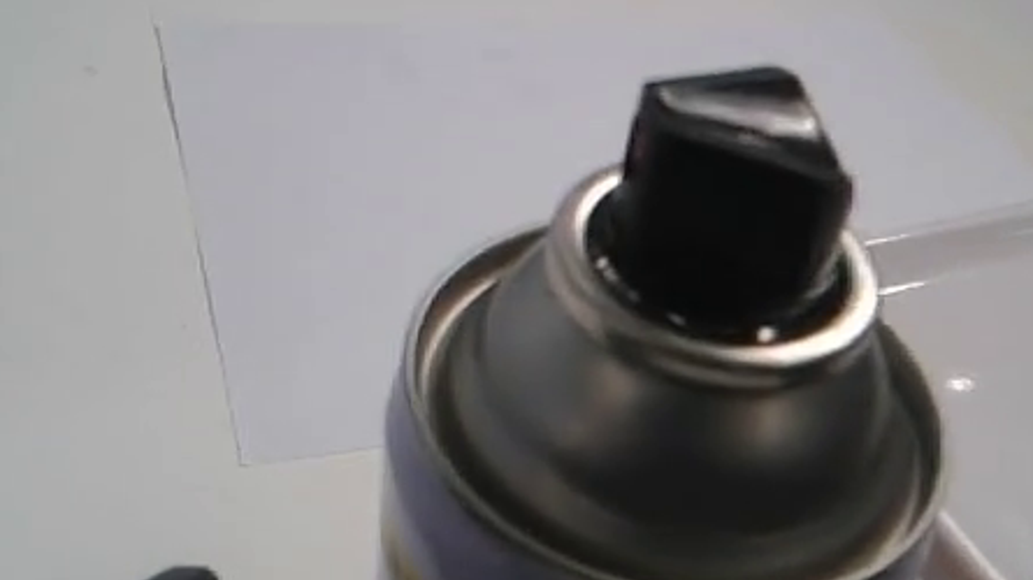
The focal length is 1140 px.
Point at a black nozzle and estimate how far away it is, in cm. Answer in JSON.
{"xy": [723, 221], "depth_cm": 10.1}
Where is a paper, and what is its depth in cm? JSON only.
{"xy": [356, 156], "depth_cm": 36.2}
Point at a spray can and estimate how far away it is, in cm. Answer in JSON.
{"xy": [665, 430], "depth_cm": 10.4}
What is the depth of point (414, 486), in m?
0.11
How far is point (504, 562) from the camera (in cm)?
10.5
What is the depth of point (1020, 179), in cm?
42.6
